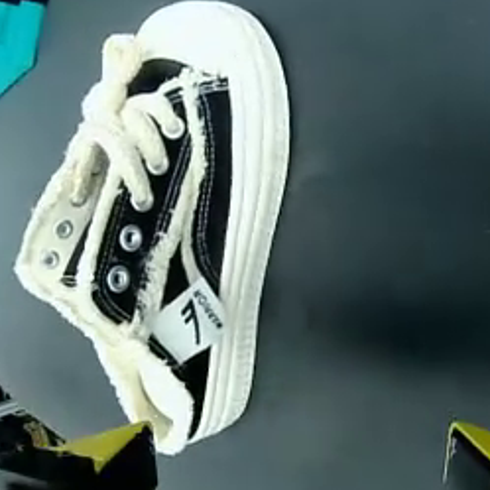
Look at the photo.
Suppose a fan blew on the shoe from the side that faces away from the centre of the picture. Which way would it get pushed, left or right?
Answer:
Right.
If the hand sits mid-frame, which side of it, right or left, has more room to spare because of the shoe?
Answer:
Right.
